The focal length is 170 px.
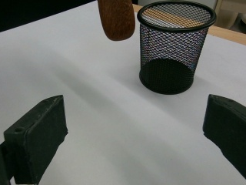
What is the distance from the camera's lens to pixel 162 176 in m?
0.16

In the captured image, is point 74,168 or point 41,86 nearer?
point 74,168

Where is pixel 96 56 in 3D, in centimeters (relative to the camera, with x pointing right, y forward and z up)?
(-5.1, 32.1, 6.9)

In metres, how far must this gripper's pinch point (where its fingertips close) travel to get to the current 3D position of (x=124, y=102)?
0.12

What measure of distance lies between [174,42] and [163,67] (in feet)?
0.12

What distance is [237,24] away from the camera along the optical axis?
5.570 feet

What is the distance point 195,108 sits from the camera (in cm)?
22.1

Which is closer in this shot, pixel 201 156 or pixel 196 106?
pixel 201 156

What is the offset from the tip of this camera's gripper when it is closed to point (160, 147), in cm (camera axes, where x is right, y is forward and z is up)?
(3.4, 7.2, -5.4)

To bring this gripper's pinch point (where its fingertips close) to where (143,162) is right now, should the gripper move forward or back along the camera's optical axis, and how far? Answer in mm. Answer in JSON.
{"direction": "forward", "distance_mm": 62}

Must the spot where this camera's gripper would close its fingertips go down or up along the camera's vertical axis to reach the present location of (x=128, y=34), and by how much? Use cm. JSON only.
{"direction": "up", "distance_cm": 6.0}

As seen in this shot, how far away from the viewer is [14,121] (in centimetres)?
21.9

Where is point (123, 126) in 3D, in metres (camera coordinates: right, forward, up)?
(0.000, 0.207, -0.041)

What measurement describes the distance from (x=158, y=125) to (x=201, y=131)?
50mm

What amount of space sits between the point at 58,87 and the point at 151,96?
0.15 metres

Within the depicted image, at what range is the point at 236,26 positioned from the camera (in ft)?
5.46

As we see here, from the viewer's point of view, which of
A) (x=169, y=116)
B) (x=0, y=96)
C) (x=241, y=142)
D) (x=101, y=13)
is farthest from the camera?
(x=0, y=96)

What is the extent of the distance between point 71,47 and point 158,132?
0.26m

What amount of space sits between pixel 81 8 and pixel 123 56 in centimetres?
30.8

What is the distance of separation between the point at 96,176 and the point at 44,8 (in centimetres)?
91.8

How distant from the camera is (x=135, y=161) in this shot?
175mm

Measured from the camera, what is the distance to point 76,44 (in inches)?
14.08

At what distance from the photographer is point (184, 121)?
0.21 m

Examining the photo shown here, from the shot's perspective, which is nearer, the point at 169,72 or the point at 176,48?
the point at 176,48

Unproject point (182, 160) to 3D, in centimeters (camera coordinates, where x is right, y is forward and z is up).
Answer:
(6.2, 17.3, -7.0)

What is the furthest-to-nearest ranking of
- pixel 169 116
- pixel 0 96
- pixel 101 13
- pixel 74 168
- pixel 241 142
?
pixel 0 96
pixel 169 116
pixel 74 168
pixel 101 13
pixel 241 142

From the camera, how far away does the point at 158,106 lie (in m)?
0.23
